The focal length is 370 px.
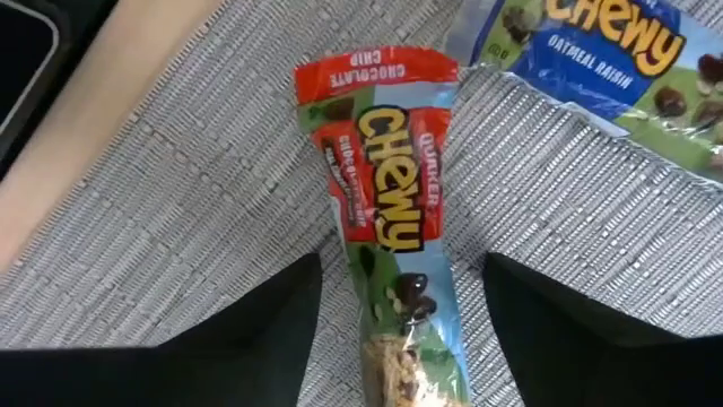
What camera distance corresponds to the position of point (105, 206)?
0.10 meters

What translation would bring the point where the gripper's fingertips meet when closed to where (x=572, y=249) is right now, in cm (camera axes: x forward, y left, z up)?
(0.1, -5.2, 0.5)

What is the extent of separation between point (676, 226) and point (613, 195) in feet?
0.08

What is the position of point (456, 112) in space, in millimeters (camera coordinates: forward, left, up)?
(100, -25, 25)

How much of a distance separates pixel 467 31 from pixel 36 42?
103mm

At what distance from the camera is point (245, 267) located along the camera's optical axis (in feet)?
0.34

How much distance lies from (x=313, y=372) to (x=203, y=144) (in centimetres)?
7.4

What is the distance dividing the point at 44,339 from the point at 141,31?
0.09 metres

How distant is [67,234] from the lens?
98 millimetres

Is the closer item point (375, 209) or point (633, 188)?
point (375, 209)

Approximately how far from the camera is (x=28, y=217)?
9.6 centimetres

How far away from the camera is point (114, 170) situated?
96 millimetres

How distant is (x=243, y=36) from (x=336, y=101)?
0.101 ft

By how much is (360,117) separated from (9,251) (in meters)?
0.10

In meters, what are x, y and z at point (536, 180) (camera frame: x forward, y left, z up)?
(0.106, -0.049, 0.007)

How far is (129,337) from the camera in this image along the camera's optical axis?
104 mm

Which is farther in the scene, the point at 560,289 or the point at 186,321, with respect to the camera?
the point at 186,321

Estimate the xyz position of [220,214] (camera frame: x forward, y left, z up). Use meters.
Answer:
(0.100, 0.039, -0.002)

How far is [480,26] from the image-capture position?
0.09 metres

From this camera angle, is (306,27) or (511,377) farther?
(511,377)

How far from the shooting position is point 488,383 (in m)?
0.12

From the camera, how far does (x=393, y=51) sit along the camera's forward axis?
0.09 metres

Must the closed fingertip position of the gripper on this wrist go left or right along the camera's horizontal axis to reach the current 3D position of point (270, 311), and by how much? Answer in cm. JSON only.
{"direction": "left", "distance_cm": 2.8}

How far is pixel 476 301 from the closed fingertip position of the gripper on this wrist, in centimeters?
2.5

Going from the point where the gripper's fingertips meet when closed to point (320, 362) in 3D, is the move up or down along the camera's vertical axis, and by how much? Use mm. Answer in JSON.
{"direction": "down", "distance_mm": 29}
